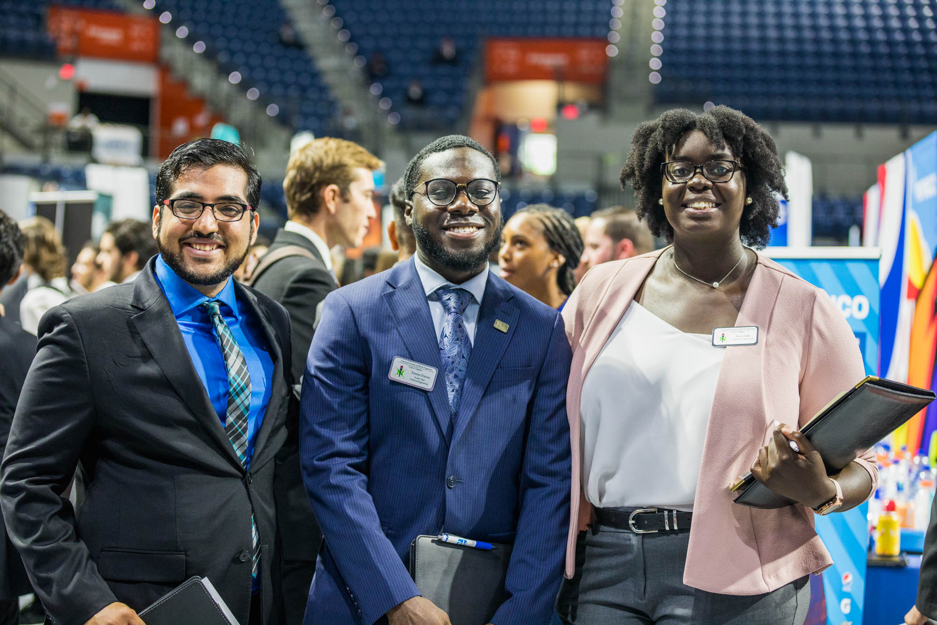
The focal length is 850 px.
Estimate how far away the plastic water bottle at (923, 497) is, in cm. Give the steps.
Edge pixels: (928, 471), (918, 530)
True size ≈ 23.2 cm
Size in pixels = √((928 − 918)² + (530 − 471)²) = 60 px
Distance = focal length × true size ÷ size in pixels = 850 × 23.2 ÷ 60 = 328.7 cm
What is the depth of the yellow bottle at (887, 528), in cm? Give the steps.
Edge pixels: (889, 500), (887, 556)
True size ≈ 20.0 cm
Size in pixels = √((889 − 887)² + (556 − 500)²) = 56 px
Distance = focal length × true size ÷ size in pixels = 850 × 20.0 ÷ 56 = 303.6 cm
